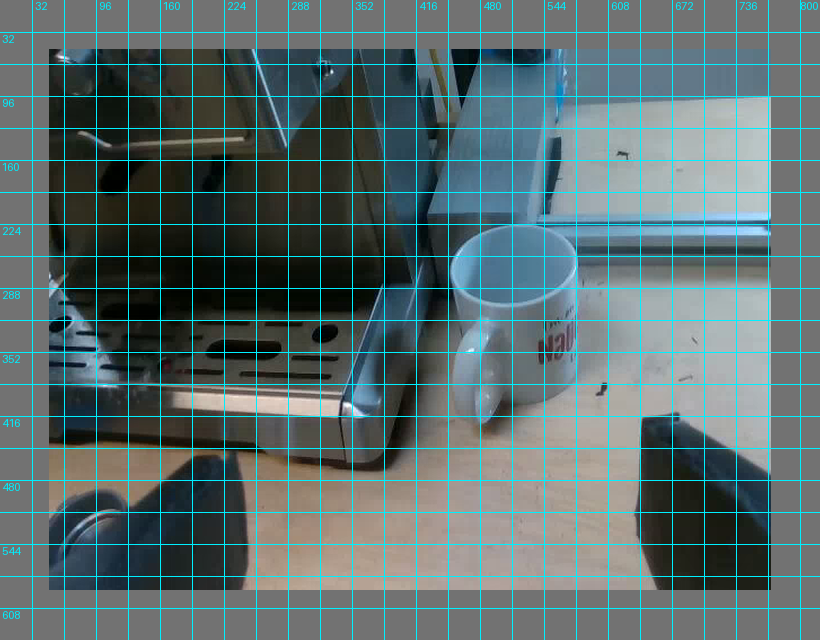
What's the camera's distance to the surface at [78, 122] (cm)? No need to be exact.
33 centimetres
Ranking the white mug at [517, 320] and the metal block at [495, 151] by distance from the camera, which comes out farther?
the metal block
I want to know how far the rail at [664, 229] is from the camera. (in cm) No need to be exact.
54 centimetres
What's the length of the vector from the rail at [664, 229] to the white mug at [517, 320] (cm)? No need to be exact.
19 centimetres
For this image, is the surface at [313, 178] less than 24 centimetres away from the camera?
no
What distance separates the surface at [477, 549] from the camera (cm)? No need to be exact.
41 centimetres
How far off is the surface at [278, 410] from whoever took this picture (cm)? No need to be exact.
44 centimetres
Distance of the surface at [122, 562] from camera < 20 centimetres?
yes
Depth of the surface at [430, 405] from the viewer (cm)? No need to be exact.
49 centimetres
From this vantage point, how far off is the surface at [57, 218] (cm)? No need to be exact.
55 centimetres
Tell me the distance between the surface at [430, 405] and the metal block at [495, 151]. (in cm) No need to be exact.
22 centimetres
